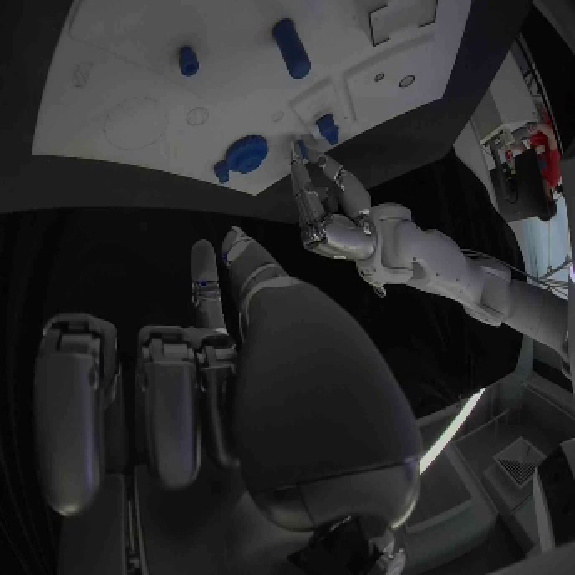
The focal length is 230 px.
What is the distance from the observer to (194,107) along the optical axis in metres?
0.179

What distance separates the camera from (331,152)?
1.331 feet

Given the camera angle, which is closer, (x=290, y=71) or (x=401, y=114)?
(x=290, y=71)

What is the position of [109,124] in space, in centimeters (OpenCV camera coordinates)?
(-15.0, -12.0, 13.8)

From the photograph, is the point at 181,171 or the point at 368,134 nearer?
the point at 181,171

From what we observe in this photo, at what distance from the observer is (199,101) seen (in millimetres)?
175

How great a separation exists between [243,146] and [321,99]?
10.6 cm

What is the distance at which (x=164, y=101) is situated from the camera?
0.153 meters

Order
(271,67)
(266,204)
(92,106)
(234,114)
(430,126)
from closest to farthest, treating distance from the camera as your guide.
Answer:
1. (92,106)
2. (271,67)
3. (234,114)
4. (430,126)
5. (266,204)

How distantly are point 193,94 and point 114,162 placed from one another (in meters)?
0.115

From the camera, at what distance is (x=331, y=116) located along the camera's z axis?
26.8 centimetres

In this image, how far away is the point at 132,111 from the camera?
0.469 ft

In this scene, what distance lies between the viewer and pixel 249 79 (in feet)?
0.545

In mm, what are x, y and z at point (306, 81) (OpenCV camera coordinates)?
(27, -174, 204)

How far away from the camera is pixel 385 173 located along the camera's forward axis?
0.649 metres

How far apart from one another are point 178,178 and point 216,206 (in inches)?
6.29

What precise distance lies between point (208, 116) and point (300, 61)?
118 millimetres

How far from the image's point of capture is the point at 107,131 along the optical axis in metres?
0.143

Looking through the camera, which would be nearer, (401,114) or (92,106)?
(92,106)

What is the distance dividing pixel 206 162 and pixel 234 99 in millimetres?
107

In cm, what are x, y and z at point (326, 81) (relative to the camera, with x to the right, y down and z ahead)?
(5.0, -18.1, 21.2)

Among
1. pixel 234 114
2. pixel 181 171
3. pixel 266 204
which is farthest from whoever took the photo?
pixel 266 204

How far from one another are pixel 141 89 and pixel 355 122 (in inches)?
11.64
